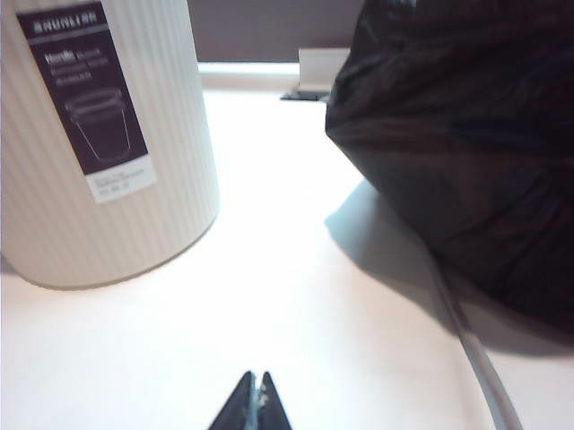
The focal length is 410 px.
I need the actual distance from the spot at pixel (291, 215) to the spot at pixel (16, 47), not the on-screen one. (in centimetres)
~23.5 centimetres.

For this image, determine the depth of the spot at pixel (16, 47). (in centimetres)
~21.4 centimetres.

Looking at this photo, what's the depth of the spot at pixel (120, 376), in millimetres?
~250 millimetres.

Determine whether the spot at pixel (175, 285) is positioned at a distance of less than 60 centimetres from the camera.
Yep.

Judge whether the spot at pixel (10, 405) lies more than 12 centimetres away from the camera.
Yep.

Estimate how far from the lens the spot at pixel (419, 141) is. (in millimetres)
~231 millimetres.

